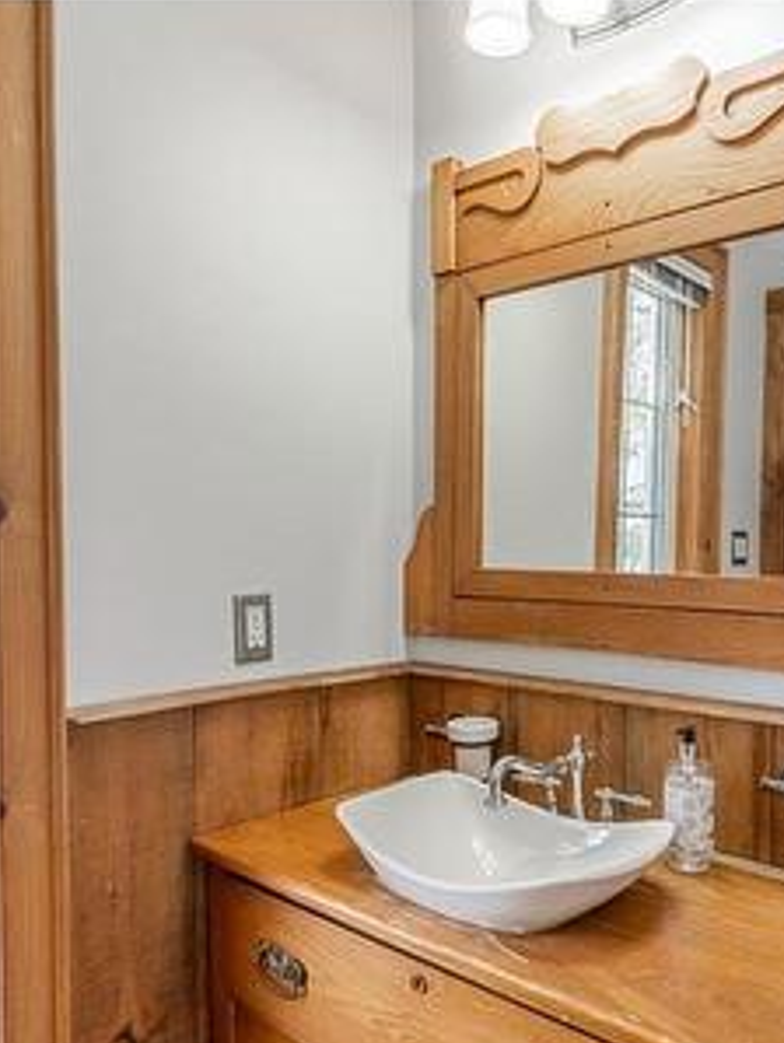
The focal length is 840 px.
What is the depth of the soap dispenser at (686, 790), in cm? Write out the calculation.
Endpoints: (689, 725), (688, 873)
Real size ≈ 21.8 cm
Apparent size = √((689 − 688)² + (873 − 725)²) = 148 px
Depth = focal length × real size ÷ apparent size = 840 × 21.8 ÷ 148 = 123.7 cm
